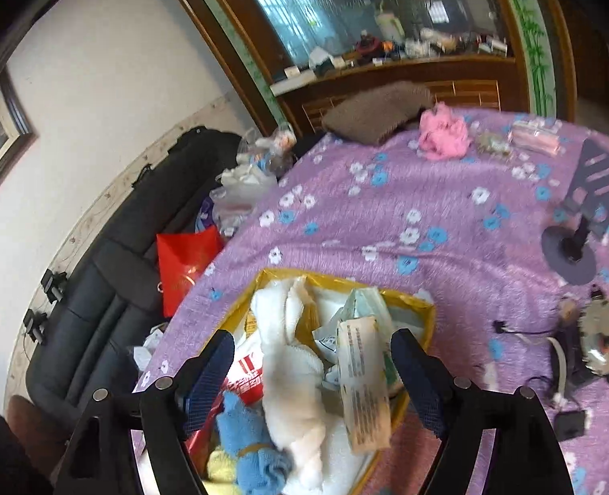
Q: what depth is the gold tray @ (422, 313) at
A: Approximately 166 mm
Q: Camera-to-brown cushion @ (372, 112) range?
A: Approximately 406 mm
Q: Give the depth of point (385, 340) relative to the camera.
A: Approximately 141 mm
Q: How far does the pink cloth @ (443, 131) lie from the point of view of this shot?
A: Approximately 328 mm
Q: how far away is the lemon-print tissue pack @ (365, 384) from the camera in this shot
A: Approximately 125 mm
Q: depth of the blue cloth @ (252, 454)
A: Approximately 111 mm
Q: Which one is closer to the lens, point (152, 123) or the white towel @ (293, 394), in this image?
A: The white towel @ (293, 394)
